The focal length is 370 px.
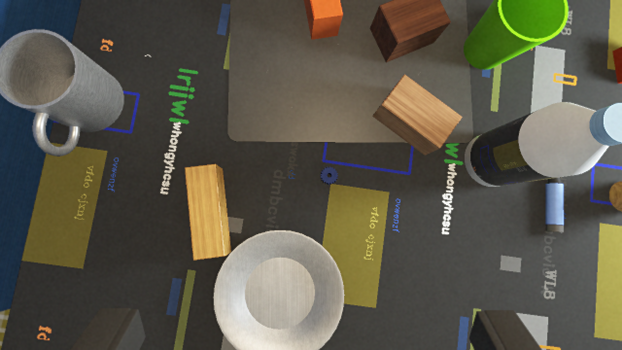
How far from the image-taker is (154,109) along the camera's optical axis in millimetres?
440

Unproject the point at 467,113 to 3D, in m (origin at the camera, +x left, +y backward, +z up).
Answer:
(-0.195, -0.460, 0.077)

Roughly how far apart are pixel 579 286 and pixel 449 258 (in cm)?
16.2

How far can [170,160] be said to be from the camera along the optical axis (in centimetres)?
43.4

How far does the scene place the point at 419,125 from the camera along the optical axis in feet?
1.324

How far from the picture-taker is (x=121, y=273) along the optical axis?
0.417 metres

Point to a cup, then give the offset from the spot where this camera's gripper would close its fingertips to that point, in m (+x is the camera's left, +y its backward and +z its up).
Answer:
[502,40], offset (-0.202, -0.273, 0.187)

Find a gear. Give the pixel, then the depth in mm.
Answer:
(330, 173), 432 mm

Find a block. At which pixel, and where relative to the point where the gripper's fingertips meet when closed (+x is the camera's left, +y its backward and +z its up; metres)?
[207, 211], offset (0.108, -0.274, 0.008)

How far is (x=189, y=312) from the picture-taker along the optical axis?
417 mm

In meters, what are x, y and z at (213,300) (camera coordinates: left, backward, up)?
(0.111, -0.420, -0.143)

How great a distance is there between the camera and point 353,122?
45.0 cm

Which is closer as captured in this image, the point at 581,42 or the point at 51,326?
the point at 51,326

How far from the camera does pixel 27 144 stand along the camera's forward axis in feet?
1.813

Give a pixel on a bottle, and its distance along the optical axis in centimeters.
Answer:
[544,144], 31.9 centimeters

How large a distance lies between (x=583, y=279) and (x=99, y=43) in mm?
650

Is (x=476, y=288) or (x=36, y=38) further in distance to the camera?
(x=476, y=288)

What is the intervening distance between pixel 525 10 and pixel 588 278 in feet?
1.070

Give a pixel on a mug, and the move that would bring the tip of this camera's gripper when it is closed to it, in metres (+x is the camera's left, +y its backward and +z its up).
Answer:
(48, 76), offset (0.289, -0.293, 0.154)

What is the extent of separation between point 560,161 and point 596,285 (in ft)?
0.767

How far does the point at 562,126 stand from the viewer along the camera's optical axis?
0.308 meters

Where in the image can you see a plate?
(279,294)

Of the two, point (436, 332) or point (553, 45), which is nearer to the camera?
point (436, 332)
